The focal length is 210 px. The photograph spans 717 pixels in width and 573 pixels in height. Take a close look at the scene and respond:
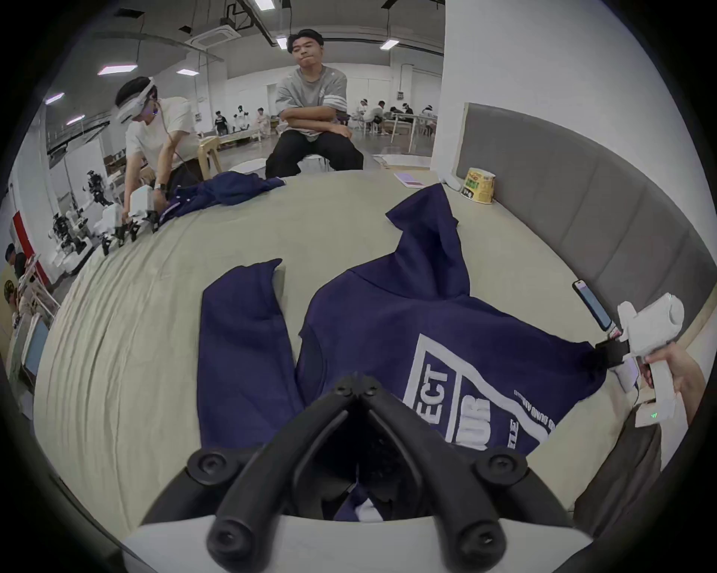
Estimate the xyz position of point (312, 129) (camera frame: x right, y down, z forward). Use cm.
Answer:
(-27.1, -92.5, 100.0)

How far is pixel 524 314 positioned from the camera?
0.311m

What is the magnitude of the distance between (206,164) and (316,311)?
1.104m

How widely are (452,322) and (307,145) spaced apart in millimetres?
1236

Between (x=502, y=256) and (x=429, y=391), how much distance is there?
0.383 m

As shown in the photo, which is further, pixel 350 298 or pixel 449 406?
pixel 350 298

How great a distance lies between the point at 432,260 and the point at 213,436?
16.61 inches

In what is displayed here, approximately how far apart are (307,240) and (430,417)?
39.0 cm

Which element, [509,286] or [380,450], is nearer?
[380,450]

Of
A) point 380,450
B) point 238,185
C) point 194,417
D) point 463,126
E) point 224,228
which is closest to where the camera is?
point 380,450

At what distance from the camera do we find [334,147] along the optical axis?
0.983 m

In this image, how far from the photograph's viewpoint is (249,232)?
1.503 ft

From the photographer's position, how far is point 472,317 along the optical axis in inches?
11.61

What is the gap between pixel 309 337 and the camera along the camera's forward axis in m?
0.274

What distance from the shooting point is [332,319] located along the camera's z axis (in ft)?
0.951

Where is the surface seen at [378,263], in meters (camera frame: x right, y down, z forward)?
(0.034, -0.041, 0.365)

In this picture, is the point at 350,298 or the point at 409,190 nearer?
the point at 350,298

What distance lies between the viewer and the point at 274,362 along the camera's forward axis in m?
0.245

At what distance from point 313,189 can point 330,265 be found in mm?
396

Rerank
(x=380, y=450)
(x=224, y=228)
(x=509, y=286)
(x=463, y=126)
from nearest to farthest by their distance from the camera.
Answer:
(x=380, y=450), (x=509, y=286), (x=224, y=228), (x=463, y=126)

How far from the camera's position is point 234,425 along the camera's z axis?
0.185m

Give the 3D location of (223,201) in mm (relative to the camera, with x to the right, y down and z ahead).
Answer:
(-457, -291, 587)

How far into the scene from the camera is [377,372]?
23.6 cm
